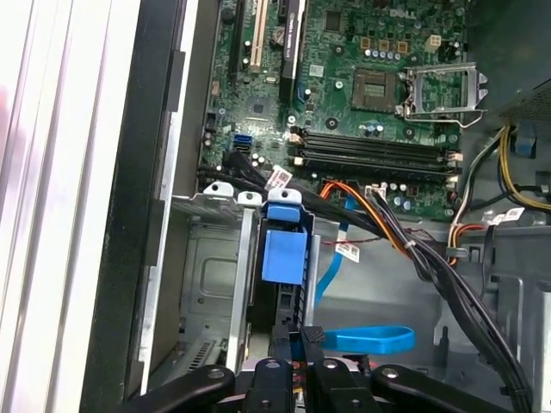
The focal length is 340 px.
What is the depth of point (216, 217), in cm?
30.8
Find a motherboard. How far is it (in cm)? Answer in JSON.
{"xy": [311, 90], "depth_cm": 32.8}
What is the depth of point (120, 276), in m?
0.155
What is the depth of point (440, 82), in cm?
33.1
